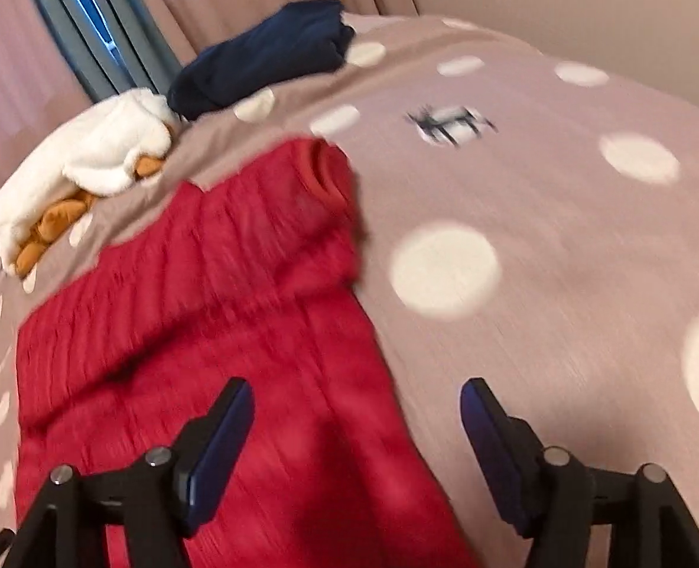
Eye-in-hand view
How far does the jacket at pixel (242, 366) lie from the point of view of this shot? 0.193 metres, roughly.
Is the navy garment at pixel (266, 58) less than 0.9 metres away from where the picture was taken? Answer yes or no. yes
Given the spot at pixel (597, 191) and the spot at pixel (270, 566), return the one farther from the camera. My answer is the spot at pixel (597, 191).
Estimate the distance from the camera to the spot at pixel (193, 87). The camera is 0.511 metres from the spot at pixel (193, 87).
